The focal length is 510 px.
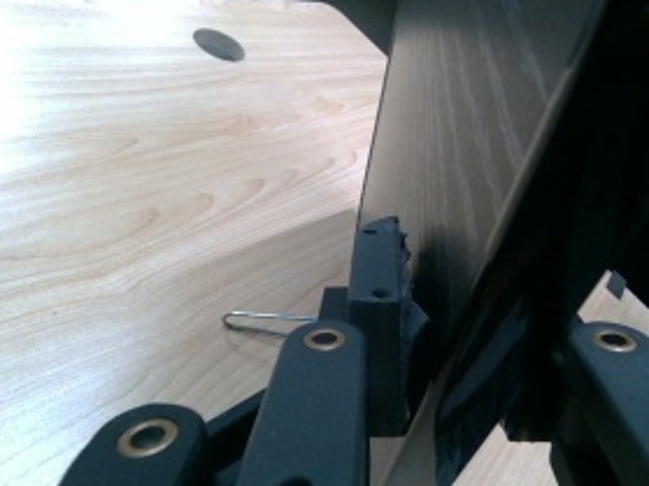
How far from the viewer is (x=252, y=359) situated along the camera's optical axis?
0.962 feet

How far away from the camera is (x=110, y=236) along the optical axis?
0.31m

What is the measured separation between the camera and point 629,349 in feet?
0.23

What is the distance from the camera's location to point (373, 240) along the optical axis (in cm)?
10.8

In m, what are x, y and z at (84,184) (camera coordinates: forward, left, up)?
(0.326, 0.144, 0.035)

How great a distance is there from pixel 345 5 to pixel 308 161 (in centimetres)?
36.3

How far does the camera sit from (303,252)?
36.6cm

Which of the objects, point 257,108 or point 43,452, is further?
point 257,108

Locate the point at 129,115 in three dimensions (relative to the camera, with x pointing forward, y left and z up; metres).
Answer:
(0.384, 0.139, 0.092)

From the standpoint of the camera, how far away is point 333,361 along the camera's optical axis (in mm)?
72

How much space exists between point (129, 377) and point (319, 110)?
324mm

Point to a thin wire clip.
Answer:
[264,319]

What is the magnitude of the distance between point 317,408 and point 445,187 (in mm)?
48

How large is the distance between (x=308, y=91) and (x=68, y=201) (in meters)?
0.27

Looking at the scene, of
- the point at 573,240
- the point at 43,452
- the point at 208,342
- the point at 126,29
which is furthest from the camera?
the point at 126,29

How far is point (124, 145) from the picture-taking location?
361mm

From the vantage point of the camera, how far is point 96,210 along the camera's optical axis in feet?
1.04
